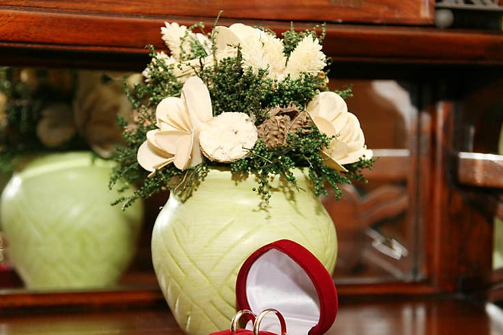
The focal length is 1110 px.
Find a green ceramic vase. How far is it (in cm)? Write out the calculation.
Pixel: (228, 242)
Opposite edges: (160, 285), (313, 192)
Span in pixels = √((313 - 160)² + (285 - 192)²) = 179 px
Real span ≈ 10.0 cm
Depth = focal length × real span / span in pixels = 1110 × 10.0 / 179 = 62.0 cm
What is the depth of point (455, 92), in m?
0.803
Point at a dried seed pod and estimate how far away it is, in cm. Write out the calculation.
Pixel: (282, 124)
Opposite edges: (259, 138), (305, 111)
Span in pixels = √((305 - 259)² + (138 - 111)²) = 53 px
Real span ≈ 2.9 cm
Depth = focal length × real span / span in pixels = 1110 × 2.9 / 53 = 60.7 cm
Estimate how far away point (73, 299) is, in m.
0.748
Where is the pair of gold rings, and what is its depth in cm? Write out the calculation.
Pixel: (258, 321)
Opposite edges: (231, 320), (284, 321)
Span in pixels = √((284 - 231)² + (321 - 320)²) = 53 px
Real span ≈ 2.7 cm
Depth = focal length × real span / span in pixels = 1110 × 2.7 / 53 = 56.5 cm
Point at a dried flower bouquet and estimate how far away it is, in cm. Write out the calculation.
Pixel: (237, 113)
Opposite edges: (123, 123), (353, 115)
Span in pixels = √((353 - 123)² + (123 - 115)²) = 230 px
Real span ≈ 12.8 cm
Depth = focal length × real span / span in pixels = 1110 × 12.8 / 230 = 61.8 cm
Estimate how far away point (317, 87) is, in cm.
62.4
